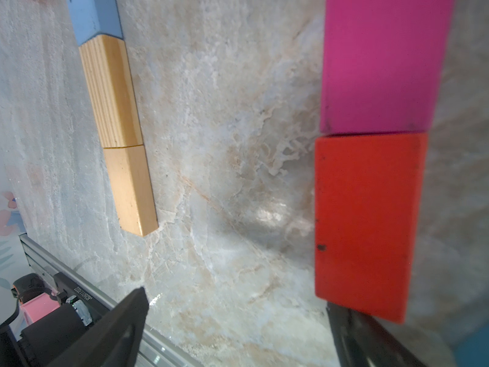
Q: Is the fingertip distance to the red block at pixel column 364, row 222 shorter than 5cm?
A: Nope.
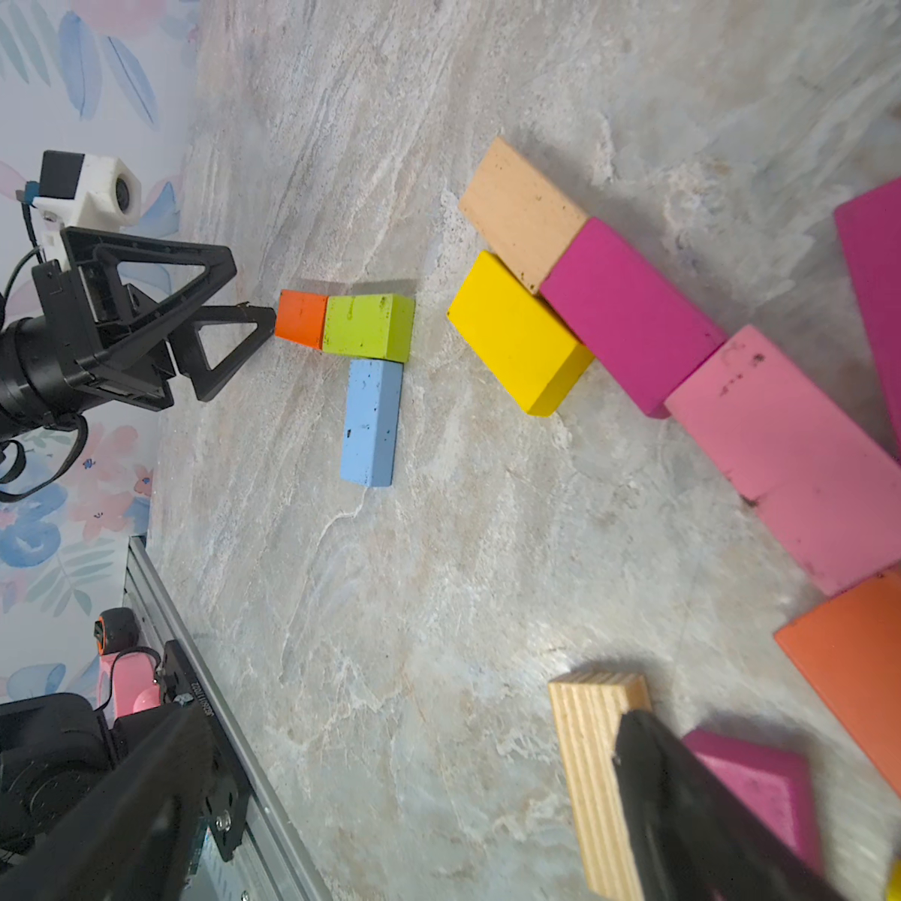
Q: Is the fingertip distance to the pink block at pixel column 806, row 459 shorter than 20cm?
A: Yep.
